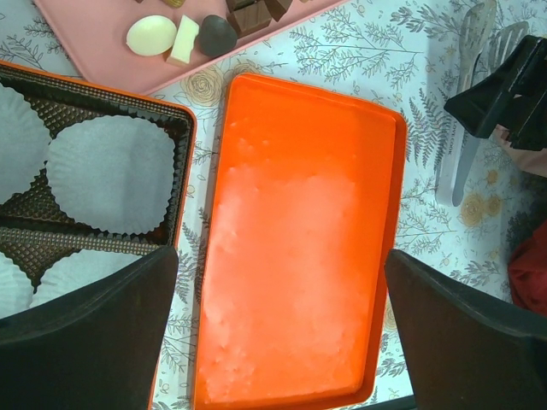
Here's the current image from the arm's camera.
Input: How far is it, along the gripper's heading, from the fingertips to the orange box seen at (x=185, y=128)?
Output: 0.152 m
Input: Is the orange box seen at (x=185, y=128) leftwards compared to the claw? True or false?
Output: True
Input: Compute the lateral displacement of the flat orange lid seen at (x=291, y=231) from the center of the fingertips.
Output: Right: 0.006 m
